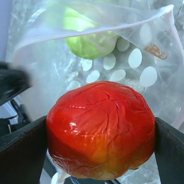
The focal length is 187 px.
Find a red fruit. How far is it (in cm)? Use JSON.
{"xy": [99, 120], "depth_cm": 10.5}
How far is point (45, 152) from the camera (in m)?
0.137
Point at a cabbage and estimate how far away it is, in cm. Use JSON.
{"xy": [92, 44], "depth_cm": 27.0}
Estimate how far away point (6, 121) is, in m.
0.431
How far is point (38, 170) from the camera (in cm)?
12.3
